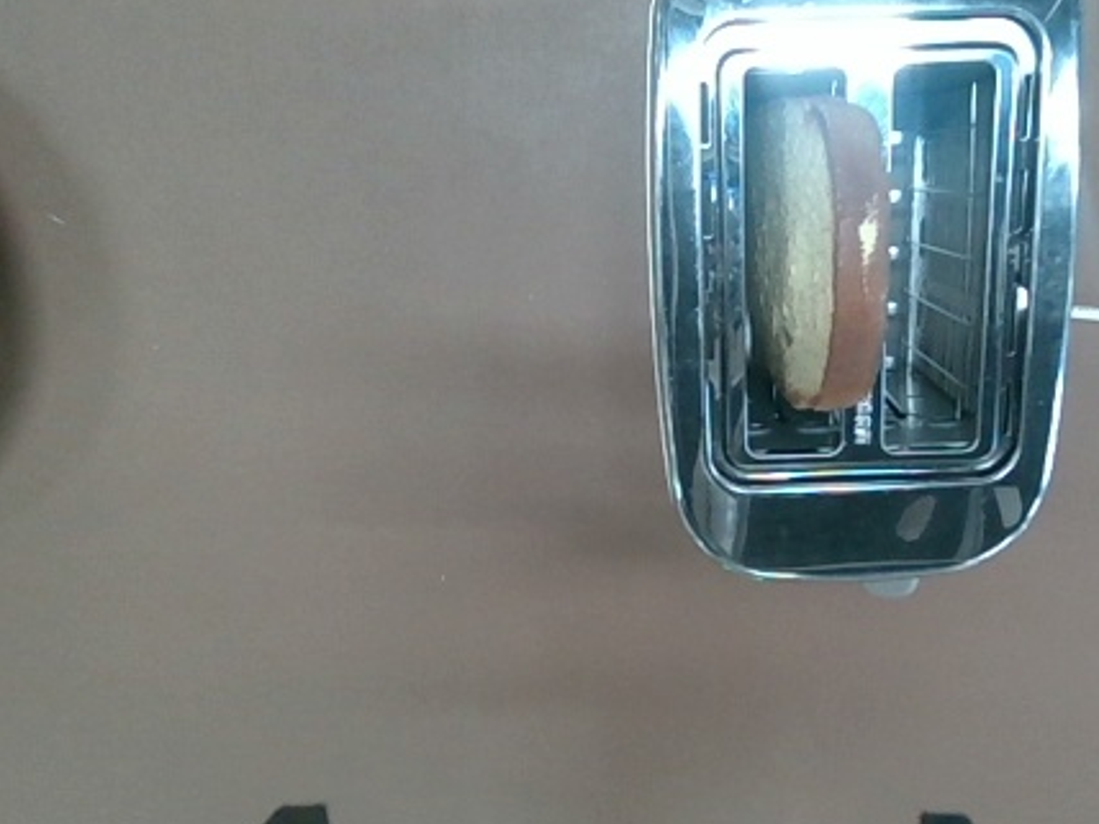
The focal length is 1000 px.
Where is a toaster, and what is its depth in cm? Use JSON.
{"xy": [869, 517], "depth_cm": 38.4}
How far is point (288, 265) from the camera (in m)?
0.533
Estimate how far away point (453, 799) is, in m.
0.629
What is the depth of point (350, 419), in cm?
55.7
